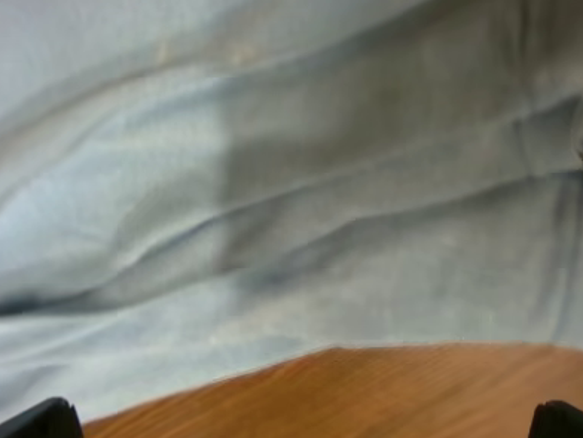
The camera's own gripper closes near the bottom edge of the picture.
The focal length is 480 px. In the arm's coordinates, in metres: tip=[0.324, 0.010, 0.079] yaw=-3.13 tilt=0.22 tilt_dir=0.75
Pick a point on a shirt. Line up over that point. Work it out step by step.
Shirt: at (277, 206)
Where the gripper would land: (346, 212)
Offset right in the image ≈ -0.024 m
Offset up in the image ≈ 0.000 m
Image right, in the arm's axes = (cos(yaw), sin(yaw)) = (cos(-3.13), sin(-3.13)) = (-1.000, -0.012)
Image up, in the arm's axes = (-sin(yaw), cos(yaw)) = (0.012, -1.000)
Move = offset right · image right + offset up · image up = -0.024 · (-1.000, -0.012) + 0.000 · (0.012, -1.000) = (0.024, 0.000) m
New position = tip + move = (0.324, 0.010) + (0.024, 0.000) = (0.348, 0.010) m
Length of the move = √(0.024² + 0.000²) = 0.024 m
Already lined up (within 0.02 m)? 0.024 ≥ 0.02, so no
